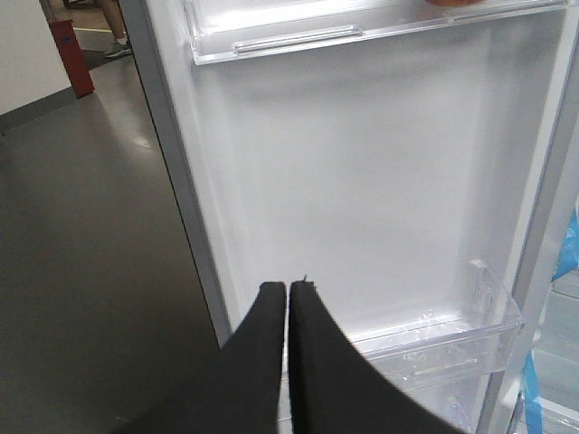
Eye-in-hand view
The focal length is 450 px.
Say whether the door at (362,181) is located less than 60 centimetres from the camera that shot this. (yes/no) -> yes
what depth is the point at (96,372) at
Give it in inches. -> 54.2 inches
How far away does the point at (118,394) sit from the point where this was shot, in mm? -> 1297 millimetres
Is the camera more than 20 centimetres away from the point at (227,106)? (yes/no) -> yes
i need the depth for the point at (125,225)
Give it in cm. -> 203.5 centimetres
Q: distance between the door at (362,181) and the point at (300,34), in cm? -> 17.9 centimetres
